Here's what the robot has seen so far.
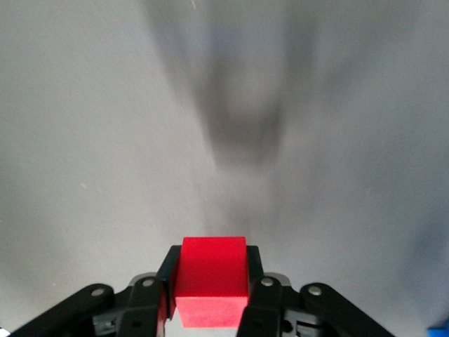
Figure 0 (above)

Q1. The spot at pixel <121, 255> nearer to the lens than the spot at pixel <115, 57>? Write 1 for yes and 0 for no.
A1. 0

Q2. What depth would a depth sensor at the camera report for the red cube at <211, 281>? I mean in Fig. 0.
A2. 4.9 in

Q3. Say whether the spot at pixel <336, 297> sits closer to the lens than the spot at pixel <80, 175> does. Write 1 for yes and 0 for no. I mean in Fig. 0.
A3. 1

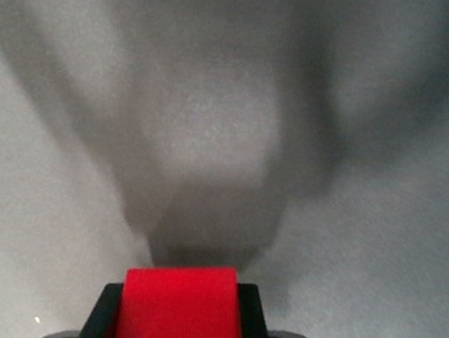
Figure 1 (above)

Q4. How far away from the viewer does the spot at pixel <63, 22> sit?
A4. 4.5 in

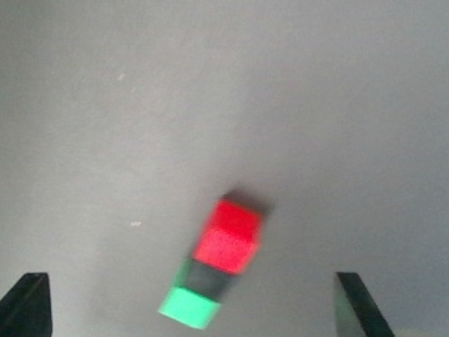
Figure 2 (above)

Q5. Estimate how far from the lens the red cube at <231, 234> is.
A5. 14.3 in

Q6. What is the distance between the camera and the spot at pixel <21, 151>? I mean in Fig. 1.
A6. 5.5 in

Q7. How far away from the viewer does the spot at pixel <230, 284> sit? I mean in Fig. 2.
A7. 16.7 in

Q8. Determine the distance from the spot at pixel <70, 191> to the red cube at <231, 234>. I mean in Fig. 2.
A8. 5.6 in

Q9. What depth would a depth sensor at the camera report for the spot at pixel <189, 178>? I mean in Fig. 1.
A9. 5.7 in

